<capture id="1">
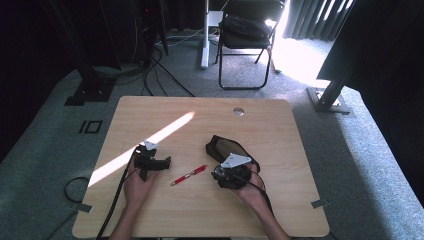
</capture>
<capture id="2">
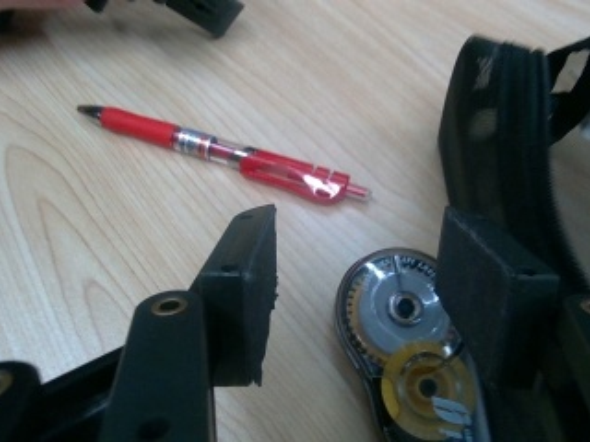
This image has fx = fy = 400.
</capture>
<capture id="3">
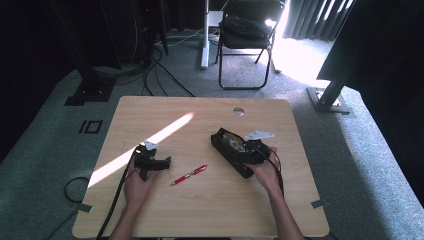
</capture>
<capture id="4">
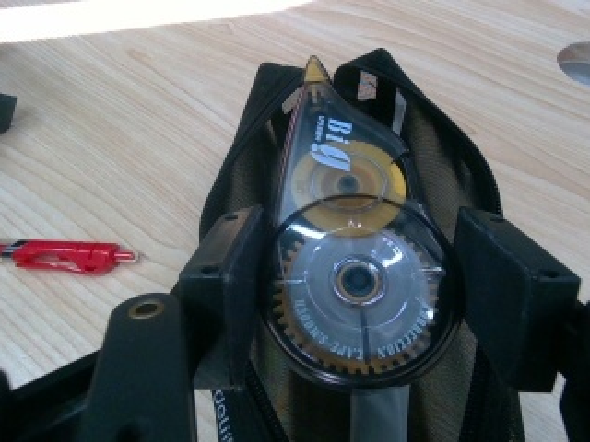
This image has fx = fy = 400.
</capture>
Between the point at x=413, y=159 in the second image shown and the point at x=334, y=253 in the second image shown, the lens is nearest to the point at x=334, y=253 in the second image shown.
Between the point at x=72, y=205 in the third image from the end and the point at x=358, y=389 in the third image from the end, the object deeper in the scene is the point at x=72, y=205 in the third image from the end.
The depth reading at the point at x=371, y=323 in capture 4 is 8.7 centimeters.
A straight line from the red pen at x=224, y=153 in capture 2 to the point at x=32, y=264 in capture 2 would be 9.0 centimeters long.
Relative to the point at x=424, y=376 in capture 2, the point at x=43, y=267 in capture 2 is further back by 3.6 centimeters.
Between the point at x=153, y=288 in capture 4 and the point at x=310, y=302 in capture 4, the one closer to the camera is the point at x=310, y=302 in capture 4.
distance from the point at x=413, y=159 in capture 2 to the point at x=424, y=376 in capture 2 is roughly 10.7 centimeters
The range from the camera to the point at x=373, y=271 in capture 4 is 8.9 centimeters.
